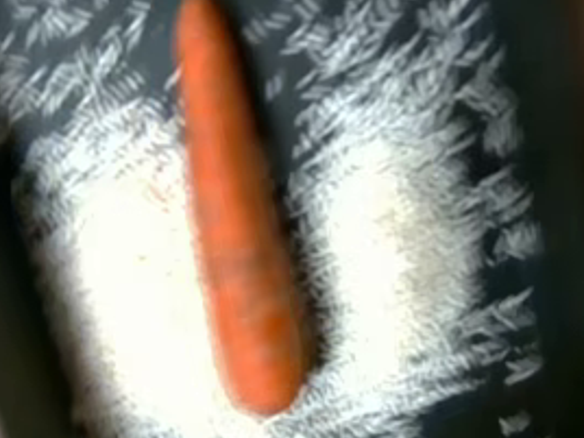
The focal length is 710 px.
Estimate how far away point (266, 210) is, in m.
0.23
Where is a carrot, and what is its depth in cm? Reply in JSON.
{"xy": [240, 245], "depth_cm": 22.4}
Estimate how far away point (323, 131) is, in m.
0.24
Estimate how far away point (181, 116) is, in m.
0.23
